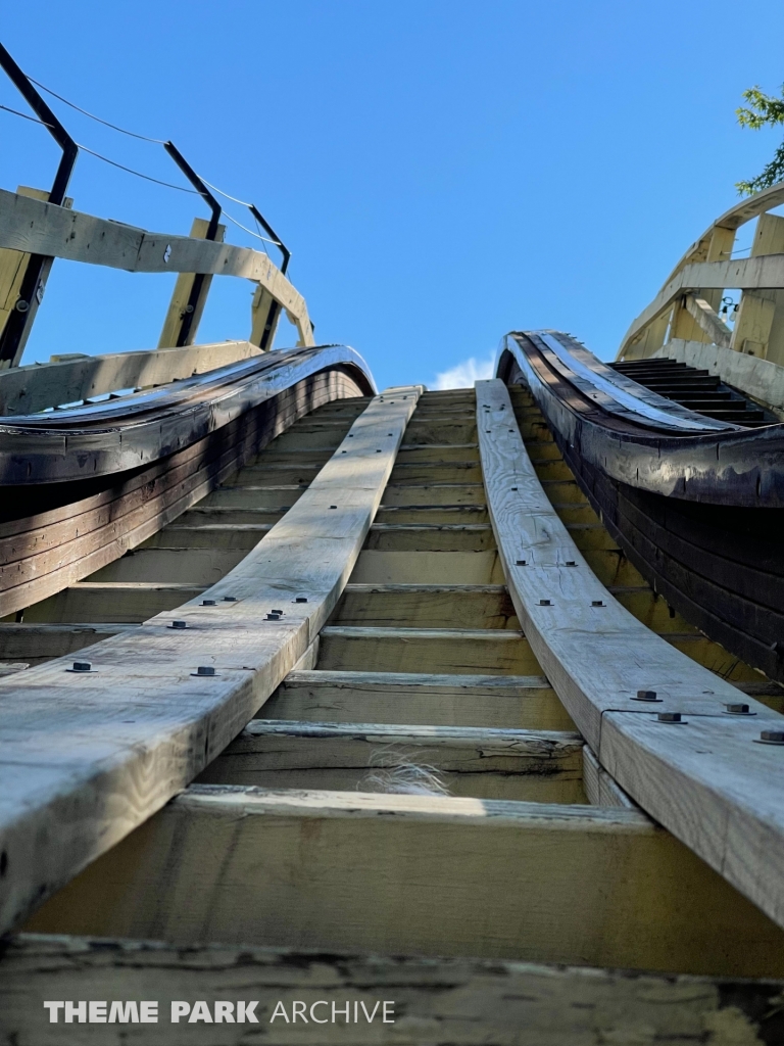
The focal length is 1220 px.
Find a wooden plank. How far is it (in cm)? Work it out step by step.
Pixel: (398, 750)
Endpoints: (204, 769), (580, 766)
Span in pixels = √((580 − 204)² + (769 − 766)²) = 376 px
Actual span ≈ 48.0 cm
Depth = focal length × actual span ÷ span in pixels = 1220 × 48.0 ÷ 376 = 155.7 cm
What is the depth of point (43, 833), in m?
1.094
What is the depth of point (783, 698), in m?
1.827
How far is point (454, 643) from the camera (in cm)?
204.7
